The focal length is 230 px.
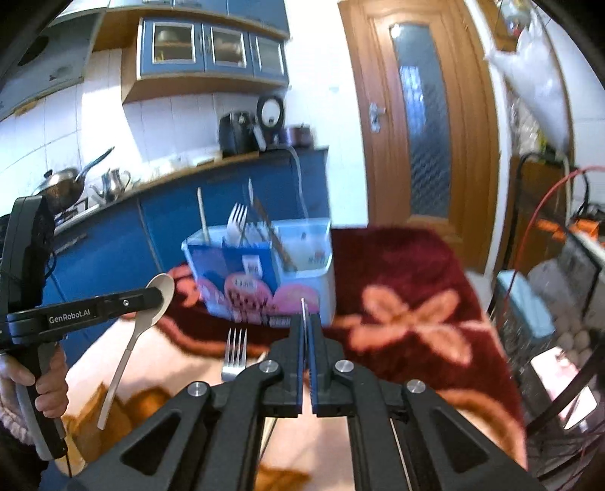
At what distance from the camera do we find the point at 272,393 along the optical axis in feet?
0.231

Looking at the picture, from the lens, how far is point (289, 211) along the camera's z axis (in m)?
1.293

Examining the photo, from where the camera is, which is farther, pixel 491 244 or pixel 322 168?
pixel 322 168

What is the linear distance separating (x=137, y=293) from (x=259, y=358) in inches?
5.61

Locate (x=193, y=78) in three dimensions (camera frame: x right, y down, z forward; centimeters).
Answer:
(-56.5, -94.5, 80.7)

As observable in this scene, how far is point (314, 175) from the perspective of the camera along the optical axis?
1422 mm

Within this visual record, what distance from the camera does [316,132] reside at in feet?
4.716

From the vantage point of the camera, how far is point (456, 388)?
157 millimetres

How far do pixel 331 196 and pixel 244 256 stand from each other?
58.60 inches

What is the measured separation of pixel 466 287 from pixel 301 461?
306 mm

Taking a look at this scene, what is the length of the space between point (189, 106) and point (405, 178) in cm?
142.0

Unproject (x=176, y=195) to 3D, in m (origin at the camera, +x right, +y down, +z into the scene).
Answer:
(-0.458, -0.243, 0.723)

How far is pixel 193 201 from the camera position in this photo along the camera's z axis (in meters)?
0.790

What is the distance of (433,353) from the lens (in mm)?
201

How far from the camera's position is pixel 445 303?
0.890 ft

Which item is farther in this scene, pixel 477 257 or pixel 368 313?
pixel 477 257
